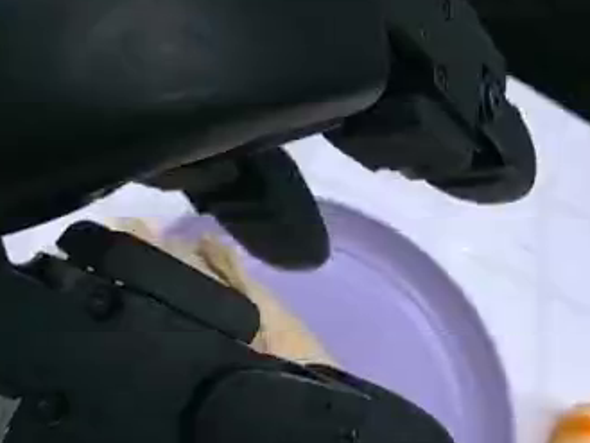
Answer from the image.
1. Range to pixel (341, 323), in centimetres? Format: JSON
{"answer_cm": 36.2}
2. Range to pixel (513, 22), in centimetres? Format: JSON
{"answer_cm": 85.5}
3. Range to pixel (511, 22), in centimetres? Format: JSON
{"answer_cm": 85.6}
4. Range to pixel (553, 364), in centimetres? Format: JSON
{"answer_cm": 41.6}
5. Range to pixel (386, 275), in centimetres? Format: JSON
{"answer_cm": 38.7}
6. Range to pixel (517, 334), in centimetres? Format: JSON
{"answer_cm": 41.9}
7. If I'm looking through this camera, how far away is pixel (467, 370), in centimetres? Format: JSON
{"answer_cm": 36.6}
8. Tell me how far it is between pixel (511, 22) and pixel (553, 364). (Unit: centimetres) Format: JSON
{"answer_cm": 56.2}
